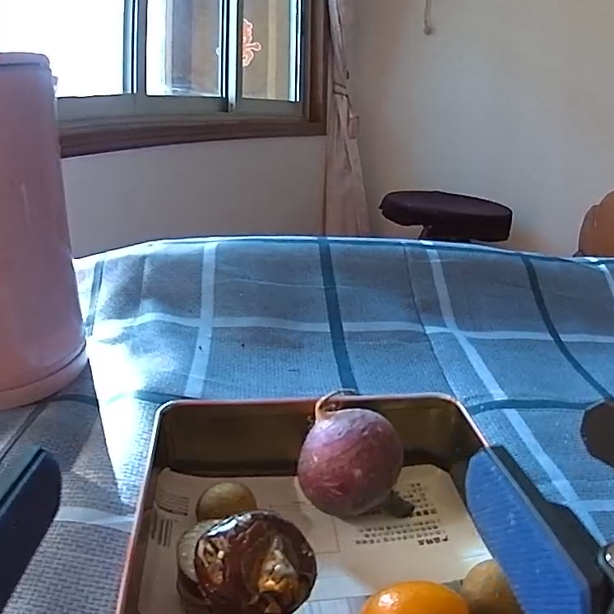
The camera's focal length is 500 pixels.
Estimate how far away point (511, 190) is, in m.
2.278
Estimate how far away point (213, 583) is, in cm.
14.1
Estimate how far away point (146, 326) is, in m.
0.394
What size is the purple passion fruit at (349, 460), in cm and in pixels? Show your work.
Actual span: about 5.0 cm
Edges: (329, 515), (369, 410)
Span in the image = sqrt((369 - 329)^2 + (515 - 410)^2) = 112 px
